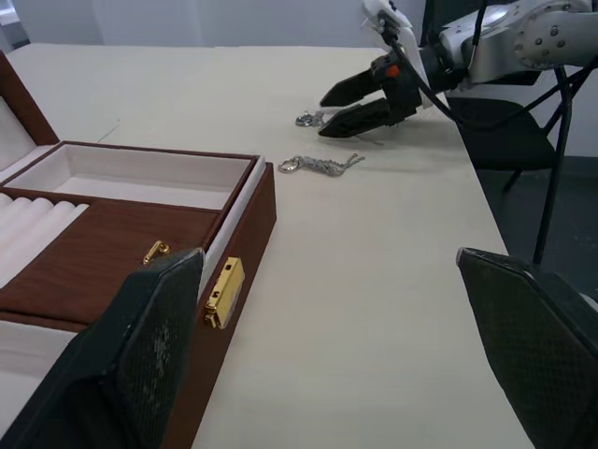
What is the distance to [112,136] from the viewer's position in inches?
16.23

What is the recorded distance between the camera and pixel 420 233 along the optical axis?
271mm

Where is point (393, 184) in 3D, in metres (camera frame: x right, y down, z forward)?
(0.082, -0.033, 0.321)

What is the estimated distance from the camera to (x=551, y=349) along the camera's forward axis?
0.06m

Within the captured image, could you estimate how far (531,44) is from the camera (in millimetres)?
313

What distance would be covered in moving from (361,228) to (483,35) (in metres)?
0.22

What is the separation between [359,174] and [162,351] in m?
0.28

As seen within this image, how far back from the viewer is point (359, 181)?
1.073ft

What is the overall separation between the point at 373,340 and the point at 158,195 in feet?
0.57

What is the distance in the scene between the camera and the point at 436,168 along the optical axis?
0.34m

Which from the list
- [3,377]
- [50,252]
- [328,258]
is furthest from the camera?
[328,258]

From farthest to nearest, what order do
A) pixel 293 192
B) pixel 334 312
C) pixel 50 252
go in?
pixel 293 192, pixel 334 312, pixel 50 252

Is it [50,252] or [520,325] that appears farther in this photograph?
[50,252]

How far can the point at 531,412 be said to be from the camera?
0.235 feet

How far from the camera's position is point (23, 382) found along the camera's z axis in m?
0.15

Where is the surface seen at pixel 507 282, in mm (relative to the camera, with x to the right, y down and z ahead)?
(44, 13, 77)

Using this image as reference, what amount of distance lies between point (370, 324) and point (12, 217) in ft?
0.69

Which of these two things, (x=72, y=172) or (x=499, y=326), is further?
(x=72, y=172)

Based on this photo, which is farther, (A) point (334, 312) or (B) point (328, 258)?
(B) point (328, 258)

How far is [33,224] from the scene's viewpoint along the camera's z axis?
20.0cm

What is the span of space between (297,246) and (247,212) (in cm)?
6.2

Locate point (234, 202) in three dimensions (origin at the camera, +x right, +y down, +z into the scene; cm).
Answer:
(-3.8, -1.2, 21.3)

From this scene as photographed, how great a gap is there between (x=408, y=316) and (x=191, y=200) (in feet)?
0.52
